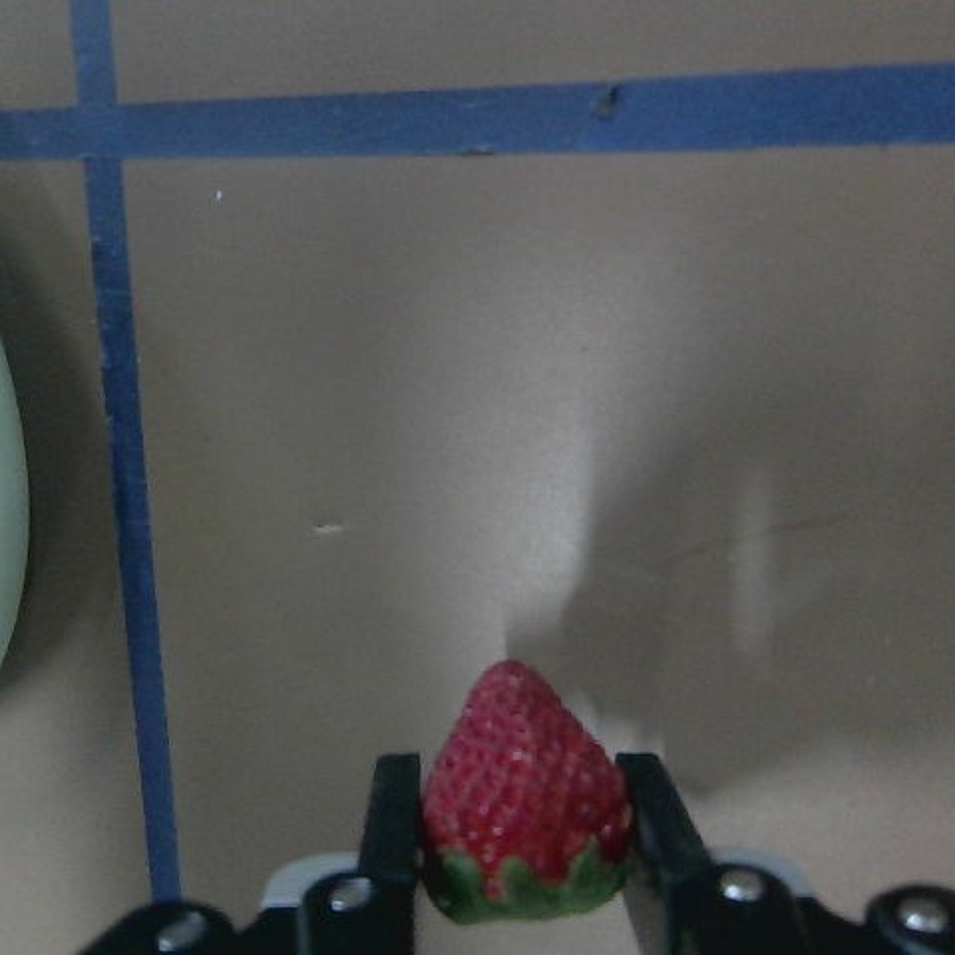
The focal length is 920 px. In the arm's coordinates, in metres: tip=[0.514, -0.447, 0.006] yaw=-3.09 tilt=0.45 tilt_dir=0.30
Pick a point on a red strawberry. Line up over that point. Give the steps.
Red strawberry: pixel (526, 798)
Where the gripper would land: (518, 812)
Offset right in the picture ≈ 0.010 m
Offset up in the picture ≈ 0.018 m
Picture right, in the arm's axes = (cos(yaw), sin(yaw)) = (cos(-3.09), sin(-3.09)) = (-0.999, -0.052)
Picture up, in the arm's axes = (-sin(yaw), cos(yaw)) = (0.052, -0.999)
Move = offset right × picture right + offset up × picture up = 0.010 × (-0.999, -0.052) + 0.018 × (0.052, -0.999) = (-0.009, -0.019) m
Target = tip + move = (0.514, -0.447) + (-0.009, -0.019) = (0.505, -0.466) m
Length of the move = √((-0.009)² + (-0.019)²) = 0.021 m
Already lined up (within 0.02 m)? 0.021 ≥ 0.02, so no
